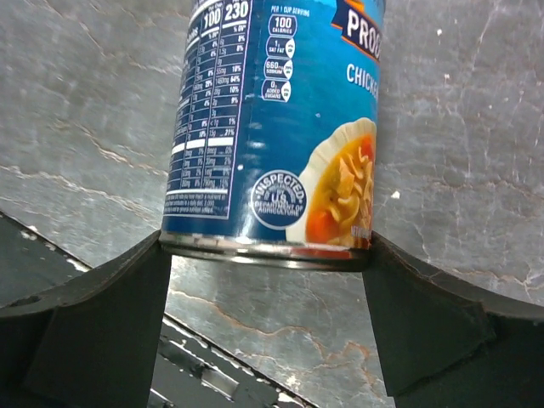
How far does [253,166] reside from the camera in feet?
0.328

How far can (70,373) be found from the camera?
0.233 feet

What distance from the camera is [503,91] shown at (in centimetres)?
18.3

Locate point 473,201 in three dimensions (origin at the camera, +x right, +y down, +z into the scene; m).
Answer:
(0.111, -0.002, 0.181)

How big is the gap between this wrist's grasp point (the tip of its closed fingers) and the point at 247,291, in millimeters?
51

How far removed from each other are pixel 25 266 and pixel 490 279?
265mm

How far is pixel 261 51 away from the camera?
104 millimetres

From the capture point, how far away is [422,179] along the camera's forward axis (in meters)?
0.184

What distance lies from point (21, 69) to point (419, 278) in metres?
0.248

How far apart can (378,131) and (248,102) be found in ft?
0.355

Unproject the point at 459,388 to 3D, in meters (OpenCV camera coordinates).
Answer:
(0.043, 0.042, 0.075)

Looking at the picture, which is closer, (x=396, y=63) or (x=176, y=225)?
(x=176, y=225)

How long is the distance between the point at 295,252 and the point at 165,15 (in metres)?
0.178

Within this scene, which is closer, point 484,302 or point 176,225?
point 484,302

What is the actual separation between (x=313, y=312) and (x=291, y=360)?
0.029m

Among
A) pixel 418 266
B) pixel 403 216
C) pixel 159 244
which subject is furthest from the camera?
pixel 403 216

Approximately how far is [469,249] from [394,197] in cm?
4.9

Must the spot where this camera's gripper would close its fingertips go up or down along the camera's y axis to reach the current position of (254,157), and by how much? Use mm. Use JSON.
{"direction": "up", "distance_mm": 31}

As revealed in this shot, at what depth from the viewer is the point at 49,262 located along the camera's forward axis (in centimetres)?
19.4

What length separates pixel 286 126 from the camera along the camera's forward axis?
101mm

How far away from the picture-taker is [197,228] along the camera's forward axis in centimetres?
10.3

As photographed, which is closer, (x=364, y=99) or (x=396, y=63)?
(x=364, y=99)

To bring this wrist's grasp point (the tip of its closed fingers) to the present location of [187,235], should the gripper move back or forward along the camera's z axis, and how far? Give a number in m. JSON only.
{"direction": "back", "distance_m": 0.044}

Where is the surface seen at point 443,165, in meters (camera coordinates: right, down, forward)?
(0.095, -0.022, 0.183)

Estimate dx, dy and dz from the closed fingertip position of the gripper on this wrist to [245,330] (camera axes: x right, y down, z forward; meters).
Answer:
(-0.013, 0.053, 0.037)

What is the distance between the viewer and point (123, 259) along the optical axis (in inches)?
4.34

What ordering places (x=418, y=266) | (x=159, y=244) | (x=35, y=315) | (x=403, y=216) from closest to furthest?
1. (x=35, y=315)
2. (x=418, y=266)
3. (x=159, y=244)
4. (x=403, y=216)
